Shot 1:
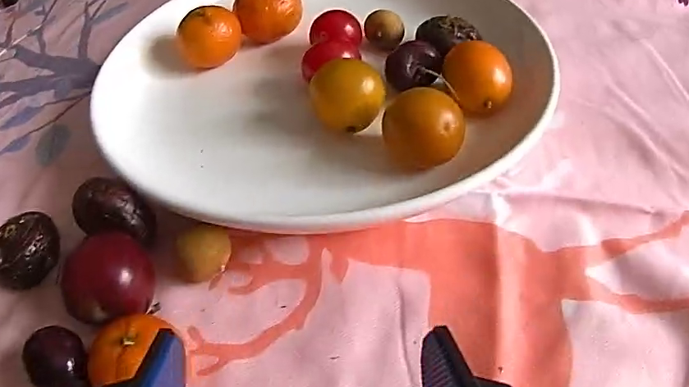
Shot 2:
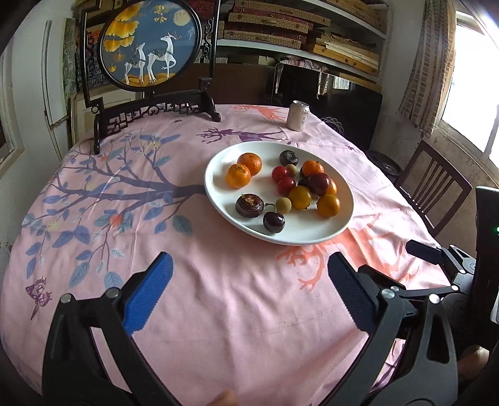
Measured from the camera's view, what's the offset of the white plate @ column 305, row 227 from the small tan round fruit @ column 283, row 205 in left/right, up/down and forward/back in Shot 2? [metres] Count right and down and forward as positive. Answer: (0.034, 0.033, -0.004)
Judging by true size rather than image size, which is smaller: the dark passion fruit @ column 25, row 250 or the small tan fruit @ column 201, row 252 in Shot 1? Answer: small tan fruit
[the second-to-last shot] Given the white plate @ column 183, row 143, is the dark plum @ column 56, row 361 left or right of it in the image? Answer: left
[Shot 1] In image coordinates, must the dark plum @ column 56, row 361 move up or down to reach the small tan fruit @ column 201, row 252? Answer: up
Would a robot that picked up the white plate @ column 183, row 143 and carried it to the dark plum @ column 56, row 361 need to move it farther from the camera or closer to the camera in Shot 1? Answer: closer
